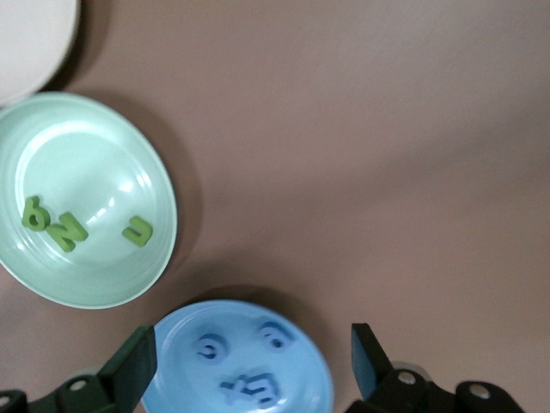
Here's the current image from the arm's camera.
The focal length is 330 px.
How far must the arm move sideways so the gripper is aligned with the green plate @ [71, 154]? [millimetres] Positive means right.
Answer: -176
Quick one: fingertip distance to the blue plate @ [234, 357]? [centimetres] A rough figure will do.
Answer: 20
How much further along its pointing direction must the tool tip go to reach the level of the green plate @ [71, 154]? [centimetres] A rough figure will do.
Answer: 15
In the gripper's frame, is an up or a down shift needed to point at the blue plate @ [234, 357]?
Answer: down
